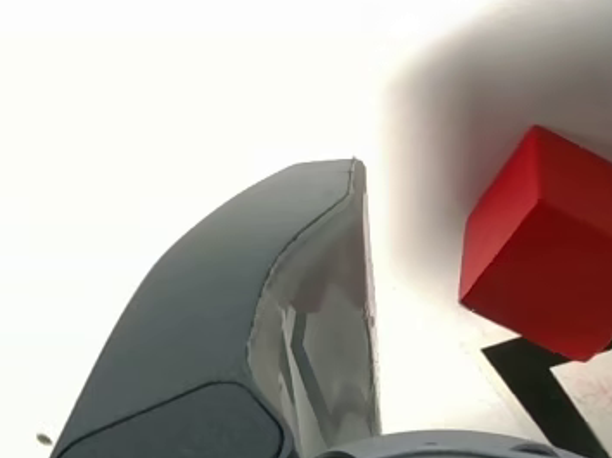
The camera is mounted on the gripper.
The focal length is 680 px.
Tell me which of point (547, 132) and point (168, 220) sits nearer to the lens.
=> Point (547, 132).
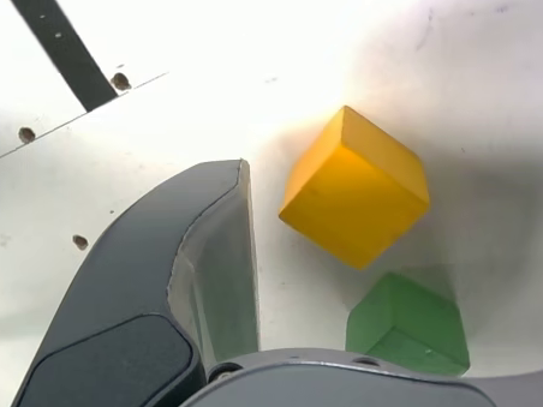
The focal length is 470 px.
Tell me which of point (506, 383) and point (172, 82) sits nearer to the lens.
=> Point (506, 383).
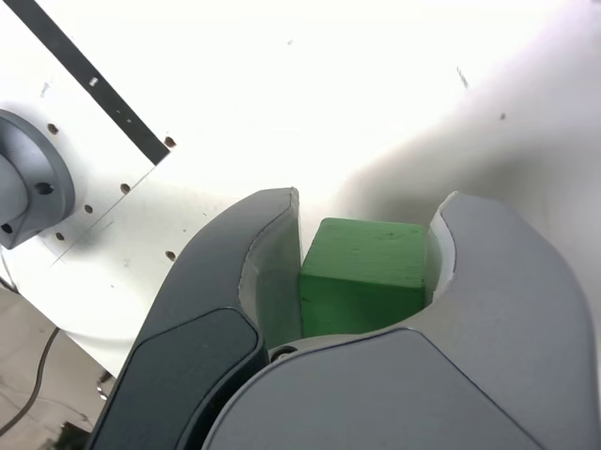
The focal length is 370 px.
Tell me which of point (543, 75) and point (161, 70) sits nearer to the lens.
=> Point (543, 75).
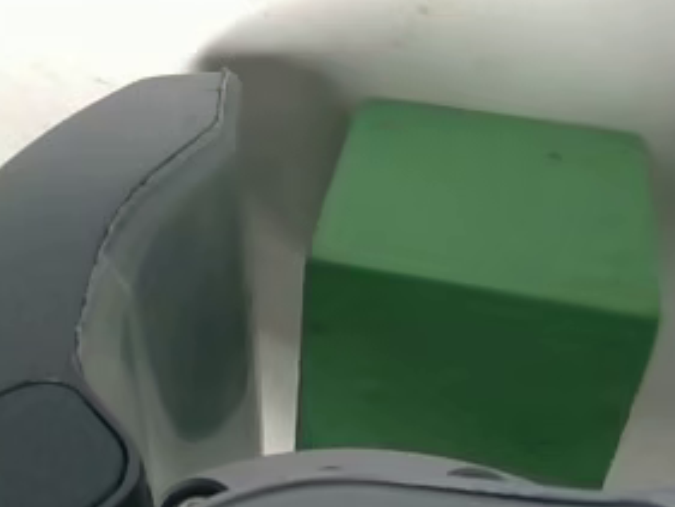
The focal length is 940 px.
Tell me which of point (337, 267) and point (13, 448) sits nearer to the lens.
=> Point (13, 448).
